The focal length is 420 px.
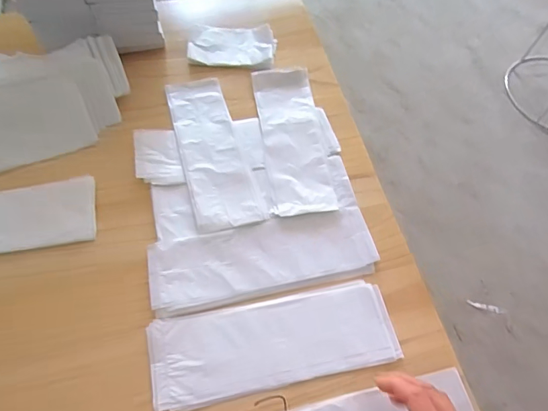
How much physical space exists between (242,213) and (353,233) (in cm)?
13.7

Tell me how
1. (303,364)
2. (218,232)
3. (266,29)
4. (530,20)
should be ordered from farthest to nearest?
1. (530,20)
2. (266,29)
3. (218,232)
4. (303,364)

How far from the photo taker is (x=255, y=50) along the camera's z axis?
637 millimetres

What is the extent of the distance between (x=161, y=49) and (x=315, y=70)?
23.6cm

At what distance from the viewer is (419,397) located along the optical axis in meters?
0.357

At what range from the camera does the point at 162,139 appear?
556 mm

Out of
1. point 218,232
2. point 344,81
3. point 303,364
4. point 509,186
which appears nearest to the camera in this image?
point 303,364

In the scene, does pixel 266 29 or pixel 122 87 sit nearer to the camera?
pixel 122 87

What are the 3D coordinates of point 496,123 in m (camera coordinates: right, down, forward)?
(0.643, -0.238, 1.210)

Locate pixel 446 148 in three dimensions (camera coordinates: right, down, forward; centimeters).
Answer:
(47.8, -15.8, 116.4)

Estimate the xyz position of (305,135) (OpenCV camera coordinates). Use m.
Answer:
(0.043, -0.096, 0.578)

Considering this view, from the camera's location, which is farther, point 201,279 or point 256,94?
point 256,94

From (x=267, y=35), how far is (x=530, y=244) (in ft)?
2.785

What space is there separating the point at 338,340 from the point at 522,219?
860mm

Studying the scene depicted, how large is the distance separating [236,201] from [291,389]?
22.2 cm

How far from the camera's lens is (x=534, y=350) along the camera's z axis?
3.026 ft

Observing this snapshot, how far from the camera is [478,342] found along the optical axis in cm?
92.7

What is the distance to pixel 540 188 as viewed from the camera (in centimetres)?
112.3

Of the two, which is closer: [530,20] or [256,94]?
[256,94]

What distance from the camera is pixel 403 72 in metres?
1.285

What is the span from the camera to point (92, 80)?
0.546 metres

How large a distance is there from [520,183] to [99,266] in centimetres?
107.4

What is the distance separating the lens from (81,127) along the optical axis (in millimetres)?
548
